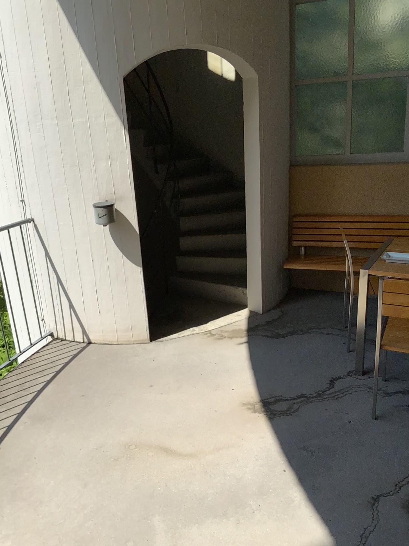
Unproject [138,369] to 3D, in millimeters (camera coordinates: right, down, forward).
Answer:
(-466, 729, 3248)

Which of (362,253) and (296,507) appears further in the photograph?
(362,253)

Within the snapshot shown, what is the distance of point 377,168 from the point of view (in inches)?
166

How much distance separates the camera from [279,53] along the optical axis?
3.85 meters

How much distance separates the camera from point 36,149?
336cm

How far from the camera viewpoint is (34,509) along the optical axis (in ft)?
6.74

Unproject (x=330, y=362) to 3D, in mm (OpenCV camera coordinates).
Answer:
(892, 673, 3201)

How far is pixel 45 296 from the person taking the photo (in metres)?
3.75

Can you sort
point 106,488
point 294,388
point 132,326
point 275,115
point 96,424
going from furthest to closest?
1. point 275,115
2. point 132,326
3. point 294,388
4. point 96,424
5. point 106,488

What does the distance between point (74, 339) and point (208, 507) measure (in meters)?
2.12

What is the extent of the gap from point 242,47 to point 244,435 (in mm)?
2736

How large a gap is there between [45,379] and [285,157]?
110 inches

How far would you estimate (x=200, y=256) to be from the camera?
192 inches

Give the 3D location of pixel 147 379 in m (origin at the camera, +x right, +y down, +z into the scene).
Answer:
(-0.39, 0.77, 3.10)

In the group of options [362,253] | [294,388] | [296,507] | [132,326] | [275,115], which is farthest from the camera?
[362,253]

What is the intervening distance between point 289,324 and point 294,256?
1012mm

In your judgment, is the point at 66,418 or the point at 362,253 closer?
the point at 66,418

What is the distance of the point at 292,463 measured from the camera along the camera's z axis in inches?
89.1

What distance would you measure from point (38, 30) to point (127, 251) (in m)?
1.63

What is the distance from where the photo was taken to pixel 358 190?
4.27 m

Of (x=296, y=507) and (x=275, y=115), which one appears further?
(x=275, y=115)

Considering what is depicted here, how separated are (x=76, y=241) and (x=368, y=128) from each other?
2.85 meters

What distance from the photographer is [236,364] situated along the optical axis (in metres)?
3.25
